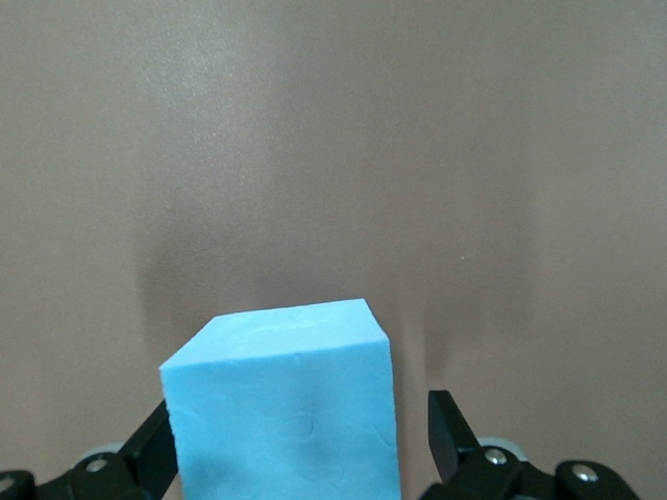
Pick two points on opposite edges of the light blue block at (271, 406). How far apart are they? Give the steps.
True size ≈ 5.9 cm
Edges: (170, 414), (393, 398)
Apparent size = √((393 - 170)² + (414 - 398)²) = 224 px
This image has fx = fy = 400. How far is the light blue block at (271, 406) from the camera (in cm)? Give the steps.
Depth = focal length · true size / apparent size = 400 · 5.9 / 224 = 10.5 cm
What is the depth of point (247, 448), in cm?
10.6
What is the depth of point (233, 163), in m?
0.160
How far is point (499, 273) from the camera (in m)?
0.168
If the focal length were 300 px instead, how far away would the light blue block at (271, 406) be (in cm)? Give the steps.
Depth = focal length · true size / apparent size = 300 · 5.9 / 224 = 7.9 cm
